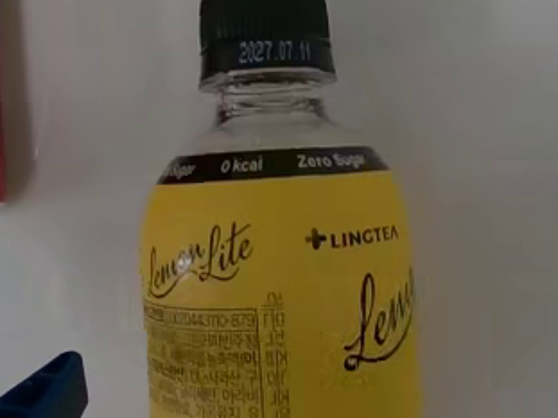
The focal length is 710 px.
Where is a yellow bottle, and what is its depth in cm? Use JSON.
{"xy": [304, 411], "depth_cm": 13.6}
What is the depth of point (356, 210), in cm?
14.4
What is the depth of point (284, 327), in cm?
13.6
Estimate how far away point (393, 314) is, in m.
0.148
